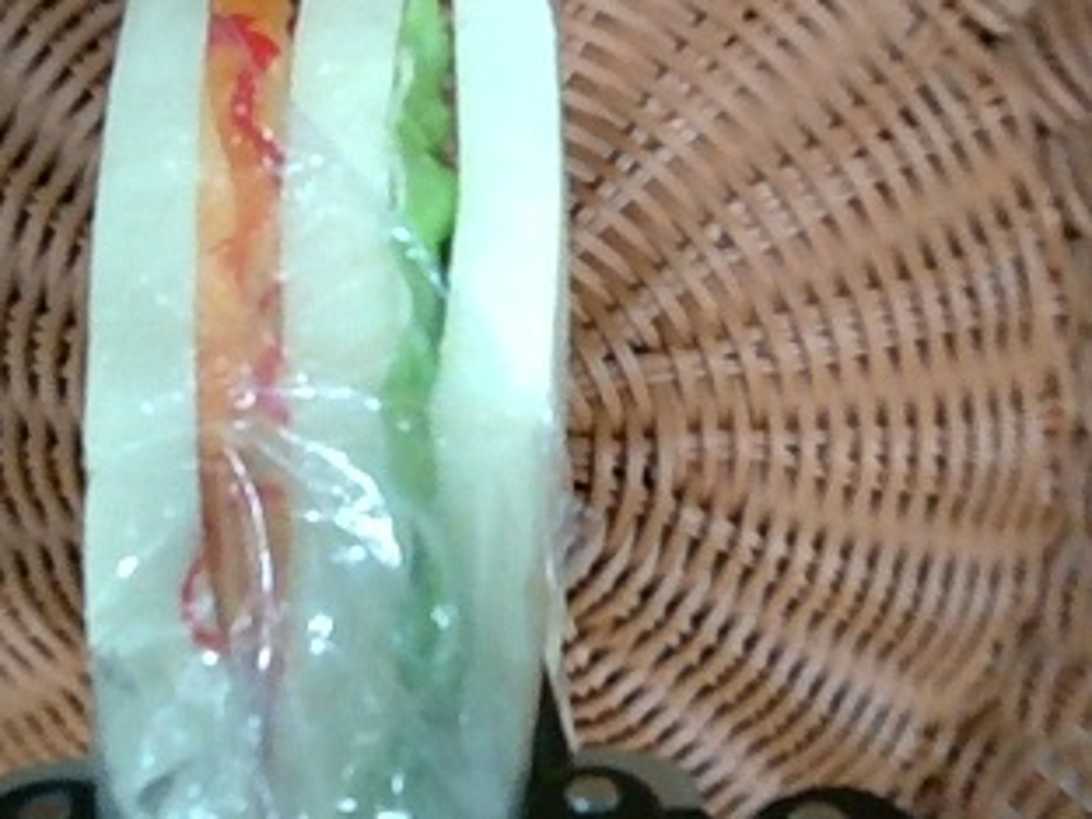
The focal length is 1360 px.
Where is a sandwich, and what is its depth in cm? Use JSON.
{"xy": [327, 446], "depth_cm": 12.3}
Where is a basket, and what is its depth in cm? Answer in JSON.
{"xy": [988, 166], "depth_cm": 21.5}
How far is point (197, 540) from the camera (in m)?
0.120
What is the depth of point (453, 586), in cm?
12.5
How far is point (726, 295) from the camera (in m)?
0.217
